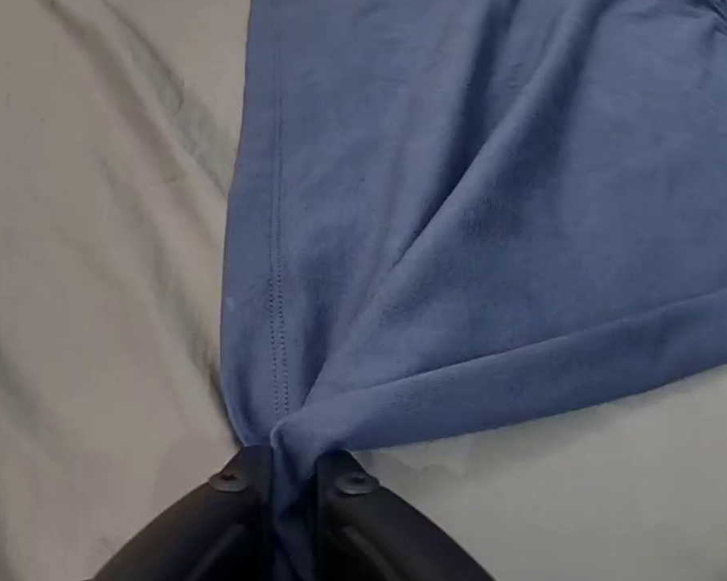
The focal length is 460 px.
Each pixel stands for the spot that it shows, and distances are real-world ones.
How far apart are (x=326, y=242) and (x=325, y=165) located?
4.0 centimetres

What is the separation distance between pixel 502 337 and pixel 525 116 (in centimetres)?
11.8

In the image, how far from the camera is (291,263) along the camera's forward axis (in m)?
0.150

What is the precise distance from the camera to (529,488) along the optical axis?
125 mm

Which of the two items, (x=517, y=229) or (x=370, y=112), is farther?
(x=370, y=112)

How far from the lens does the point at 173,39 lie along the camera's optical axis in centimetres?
24.6

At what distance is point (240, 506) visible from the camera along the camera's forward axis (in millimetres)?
80

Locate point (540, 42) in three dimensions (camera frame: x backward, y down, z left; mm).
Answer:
(-254, -155, -118)

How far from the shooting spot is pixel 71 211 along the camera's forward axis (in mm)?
160

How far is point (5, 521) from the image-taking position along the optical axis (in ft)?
0.314

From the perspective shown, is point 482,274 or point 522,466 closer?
point 522,466

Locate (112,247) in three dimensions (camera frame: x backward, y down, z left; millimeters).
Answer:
(-151, -15, 92)

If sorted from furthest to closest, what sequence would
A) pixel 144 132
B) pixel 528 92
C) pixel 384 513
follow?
pixel 528 92, pixel 144 132, pixel 384 513

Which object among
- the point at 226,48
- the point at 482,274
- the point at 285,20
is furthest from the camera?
the point at 285,20

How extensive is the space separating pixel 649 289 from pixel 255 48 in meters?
0.237

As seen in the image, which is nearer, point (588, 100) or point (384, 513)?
point (384, 513)

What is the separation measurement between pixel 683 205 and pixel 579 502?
0.500 ft

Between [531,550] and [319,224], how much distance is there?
0.127 metres

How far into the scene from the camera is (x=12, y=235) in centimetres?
15.1

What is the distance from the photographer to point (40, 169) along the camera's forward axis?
173 mm

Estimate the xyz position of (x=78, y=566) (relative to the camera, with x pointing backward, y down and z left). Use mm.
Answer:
(-94, 78, 73)

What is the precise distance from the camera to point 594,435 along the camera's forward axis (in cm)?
13.4

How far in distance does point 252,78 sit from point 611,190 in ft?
0.613
